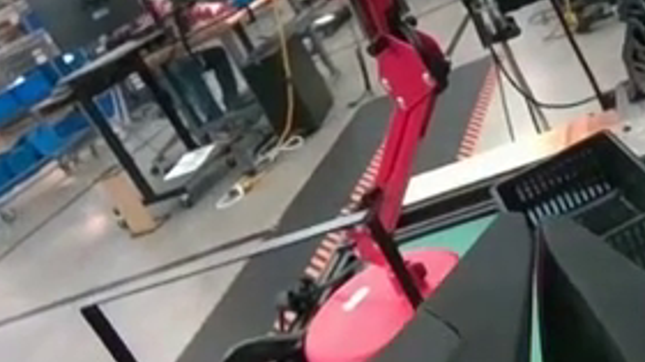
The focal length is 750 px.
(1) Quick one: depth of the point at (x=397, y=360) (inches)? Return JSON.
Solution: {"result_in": 2.6}
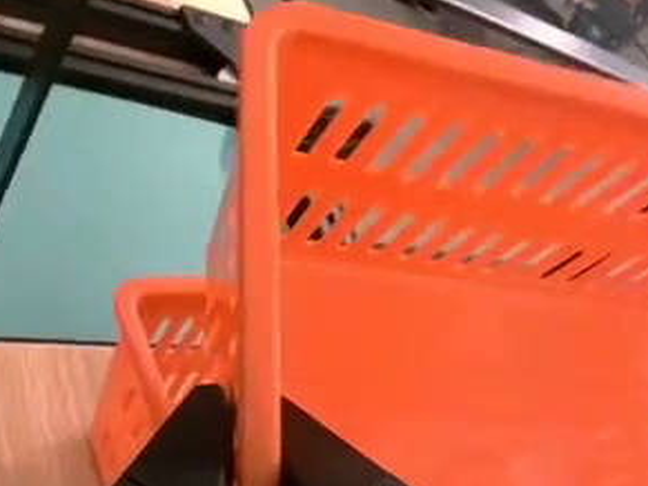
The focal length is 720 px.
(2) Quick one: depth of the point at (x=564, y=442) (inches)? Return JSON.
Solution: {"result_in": 7.8}
